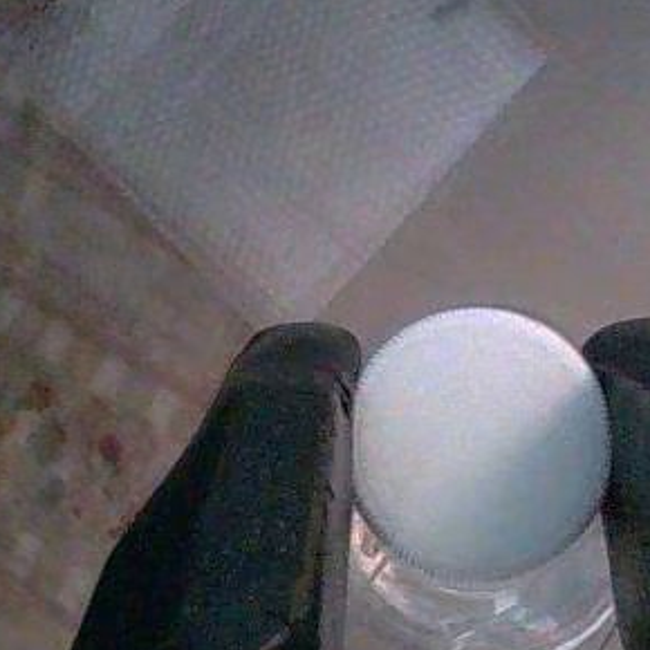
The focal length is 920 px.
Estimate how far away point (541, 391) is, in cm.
8.8
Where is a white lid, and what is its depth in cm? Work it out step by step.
Pixel: (480, 413)
Endpoints: (481, 310), (481, 579)
Apparent span = 579 - 310 = 269 px
Physical span ≈ 2.5 cm
Distance from the camera = focal length · physical span / apparent span = 920 · 2.5 / 269 = 8.6 cm
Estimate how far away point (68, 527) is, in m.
0.73
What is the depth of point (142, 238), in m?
0.69
